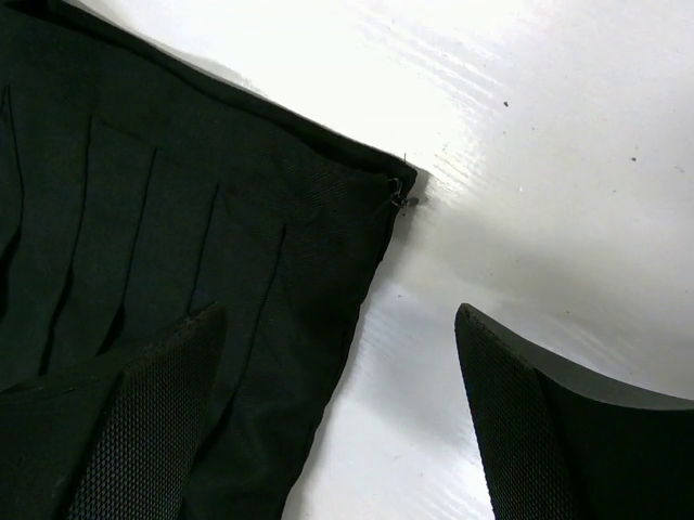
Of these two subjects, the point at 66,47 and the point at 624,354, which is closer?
the point at 624,354

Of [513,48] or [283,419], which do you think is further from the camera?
[283,419]

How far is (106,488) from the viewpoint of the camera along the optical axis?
0.262 feet

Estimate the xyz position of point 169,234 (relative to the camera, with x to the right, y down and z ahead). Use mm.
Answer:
(-93, -11, 210)

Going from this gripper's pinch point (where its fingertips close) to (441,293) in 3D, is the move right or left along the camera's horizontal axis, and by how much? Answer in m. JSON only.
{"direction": "right", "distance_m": 0.039}

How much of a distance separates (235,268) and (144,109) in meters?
0.088

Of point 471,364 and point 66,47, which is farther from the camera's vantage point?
point 66,47

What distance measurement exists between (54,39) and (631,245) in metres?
0.277

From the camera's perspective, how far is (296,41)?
0.560ft

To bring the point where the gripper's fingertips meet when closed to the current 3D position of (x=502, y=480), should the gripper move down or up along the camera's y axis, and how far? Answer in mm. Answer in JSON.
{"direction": "down", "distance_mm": 35}

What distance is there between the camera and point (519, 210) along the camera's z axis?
150mm

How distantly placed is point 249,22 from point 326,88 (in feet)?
0.150

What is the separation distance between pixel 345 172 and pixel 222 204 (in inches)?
2.59

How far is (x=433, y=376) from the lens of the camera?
0.176 m

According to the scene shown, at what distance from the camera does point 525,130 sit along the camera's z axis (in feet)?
0.474

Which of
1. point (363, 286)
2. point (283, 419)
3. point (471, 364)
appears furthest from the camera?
point (283, 419)

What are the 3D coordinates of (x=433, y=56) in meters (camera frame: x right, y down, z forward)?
(0.027, -0.072, 0.152)

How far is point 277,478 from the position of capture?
0.204 metres

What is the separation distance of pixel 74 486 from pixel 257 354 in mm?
129

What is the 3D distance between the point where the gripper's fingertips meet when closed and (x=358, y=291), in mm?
28

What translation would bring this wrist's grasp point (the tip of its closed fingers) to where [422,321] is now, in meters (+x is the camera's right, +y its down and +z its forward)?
(0.032, 0.007, 0.024)

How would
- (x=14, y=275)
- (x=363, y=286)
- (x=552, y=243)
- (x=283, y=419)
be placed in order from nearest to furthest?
(x=552, y=243), (x=363, y=286), (x=283, y=419), (x=14, y=275)

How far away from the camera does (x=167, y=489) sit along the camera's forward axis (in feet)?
0.344

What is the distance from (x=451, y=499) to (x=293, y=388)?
8.5cm

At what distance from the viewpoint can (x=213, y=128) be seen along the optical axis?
0.189 meters

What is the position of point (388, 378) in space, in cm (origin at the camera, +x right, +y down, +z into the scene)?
(1.4, 5.3, 18.4)

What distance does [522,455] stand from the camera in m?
0.089
